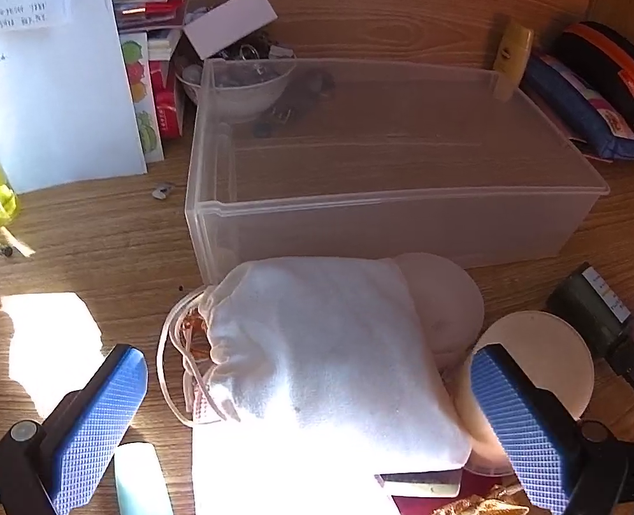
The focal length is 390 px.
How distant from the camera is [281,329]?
13.7 centimetres

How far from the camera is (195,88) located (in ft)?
0.93

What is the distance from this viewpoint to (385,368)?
0.14 meters

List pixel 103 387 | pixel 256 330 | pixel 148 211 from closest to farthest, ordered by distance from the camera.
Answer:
pixel 103 387 < pixel 256 330 < pixel 148 211

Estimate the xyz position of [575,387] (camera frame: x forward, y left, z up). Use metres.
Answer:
(0.118, -0.097, -0.050)

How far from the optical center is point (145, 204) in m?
0.27

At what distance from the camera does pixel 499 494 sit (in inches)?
5.64

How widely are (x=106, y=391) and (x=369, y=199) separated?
0.438ft

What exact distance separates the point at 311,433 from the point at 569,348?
0.338 feet

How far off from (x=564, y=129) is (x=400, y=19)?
21.6cm

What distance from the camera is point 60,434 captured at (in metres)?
0.06

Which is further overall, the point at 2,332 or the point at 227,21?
the point at 227,21

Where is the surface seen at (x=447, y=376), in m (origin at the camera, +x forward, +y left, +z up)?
(0.177, -0.063, -0.058)

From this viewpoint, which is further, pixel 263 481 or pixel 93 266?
pixel 93 266

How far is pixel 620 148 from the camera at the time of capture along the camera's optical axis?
0.977 ft

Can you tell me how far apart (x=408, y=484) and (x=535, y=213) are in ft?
0.53

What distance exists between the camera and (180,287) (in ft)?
0.74

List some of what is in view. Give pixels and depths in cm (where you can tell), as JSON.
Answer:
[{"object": "clear plastic bin", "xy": [392, 208]}, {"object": "small pale tube", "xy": [146, 514], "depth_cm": 13.7}, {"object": "white sheet", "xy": [54, 67], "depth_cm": 20.1}, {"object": "white drawstring pouch", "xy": [328, 354], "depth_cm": 13.6}]
